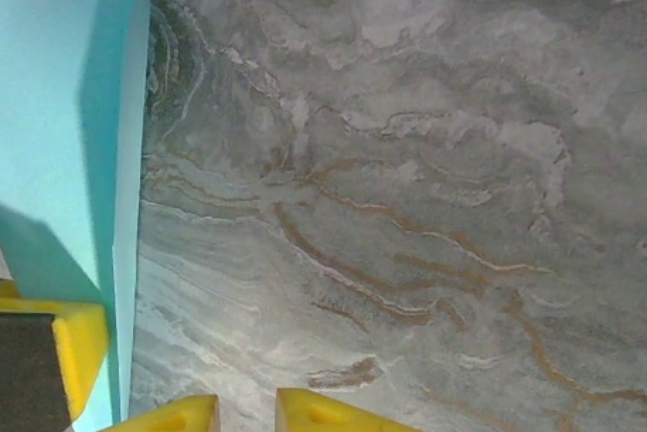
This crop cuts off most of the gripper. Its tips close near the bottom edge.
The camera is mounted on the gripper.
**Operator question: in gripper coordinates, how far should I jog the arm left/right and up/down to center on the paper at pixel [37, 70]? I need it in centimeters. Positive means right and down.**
[-6.8, -3.6]

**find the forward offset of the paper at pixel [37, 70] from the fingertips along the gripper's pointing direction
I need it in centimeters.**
11.5

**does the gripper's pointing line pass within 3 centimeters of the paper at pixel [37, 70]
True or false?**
false

